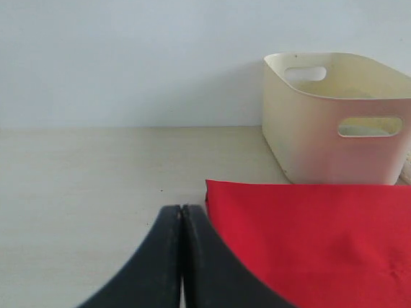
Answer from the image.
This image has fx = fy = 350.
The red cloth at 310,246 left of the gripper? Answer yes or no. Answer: no
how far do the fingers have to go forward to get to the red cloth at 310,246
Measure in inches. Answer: 8.7 inches forward.
